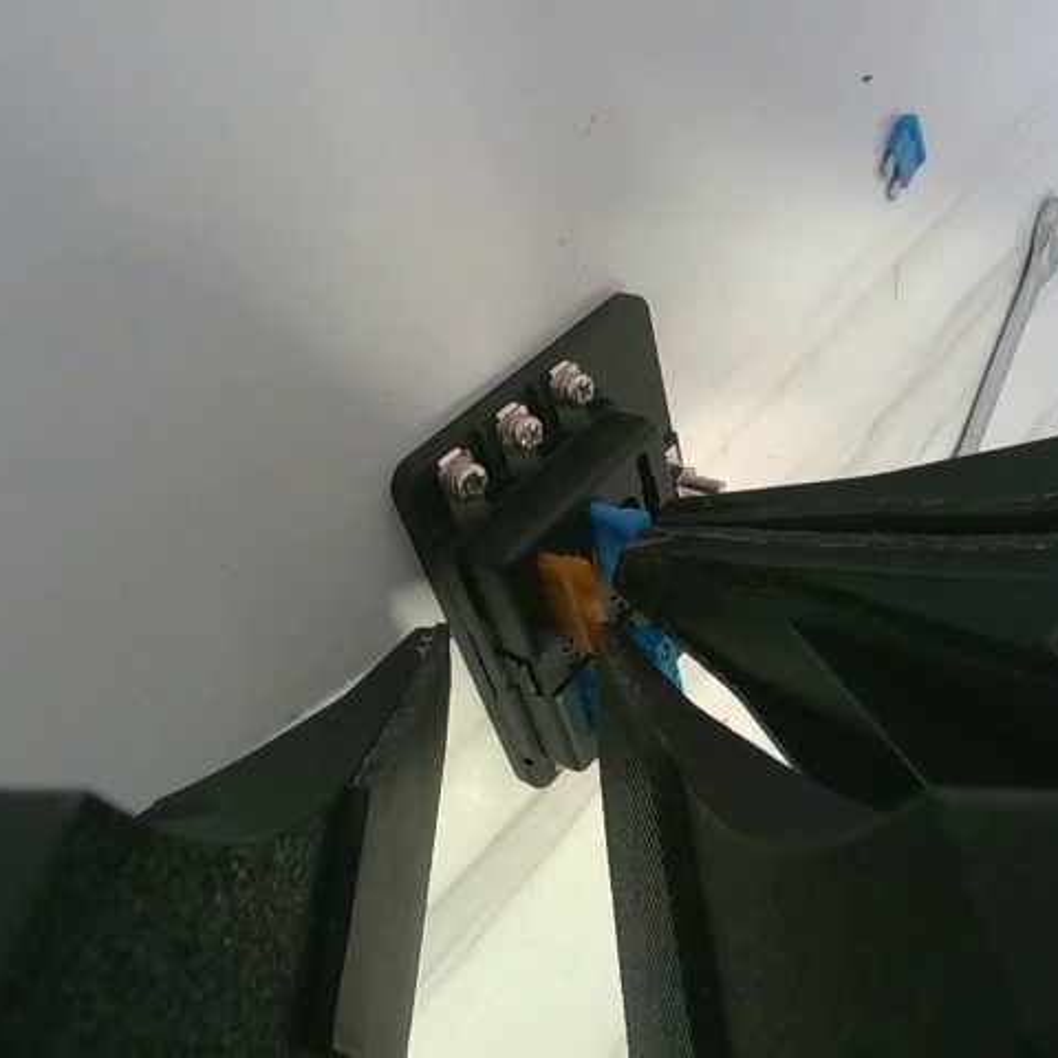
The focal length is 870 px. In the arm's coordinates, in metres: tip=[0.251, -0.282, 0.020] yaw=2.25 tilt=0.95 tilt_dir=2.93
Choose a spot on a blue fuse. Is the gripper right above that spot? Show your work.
Blue fuse: pixel (904, 155)
Where the gripper would land: (483, 636)
Gap right in the image ≈ 0.192 m
Gap up in the image ≈ 0.088 m
Image right, in the arm's axes = (cos(yaw), sin(yaw)) = (cos(2.25), sin(2.25)) = (-0.628, 0.778)
Image up, in the arm's axes = (-sin(yaw), cos(yaw)) = (-0.778, -0.628)
Move = gap right × image right + gap up × image up = 0.192 × (-0.628, 0.778) + 0.088 × (-0.778, -0.628) = (-0.189, 0.094) m
New position = tip + move = (0.251, -0.282) + (-0.189, 0.094) = (0.062, -0.188) m
Distance to move = √((-0.189)² + 0.094²) = 0.211 m
Lined up (within 0.02 m)? 0.211 ≥ 0.02, so no
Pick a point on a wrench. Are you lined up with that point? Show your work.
Wrench: pixel (1045, 243)
Where the gripper would land: (483, 636)
Gap right in the image ≈ 0.365 m
Gap up in the image ≈ 0.061 m
Image right, in the arm's axes = (cos(yaw), sin(yaw)) = (cos(2.25), sin(2.25)) = (-0.628, 0.778)
Image up, in the arm's axes = (-sin(yaw), cos(yaw)) = (-0.778, -0.628)
Move = gap right × image right + gap up × image up = 0.365 × (-0.628, 0.778) + 0.061 × (-0.778, -0.628) = (-0.277, 0.246) m
New position = tip + move = (0.251, -0.282) + (-0.277, 0.246) = (-0.026, -0.036) m
Distance to move = √((-0.277)² + 0.246²) = 0.370 m
Lined up (within 0.02 m)? 0.370 ≥ 0.02, so no
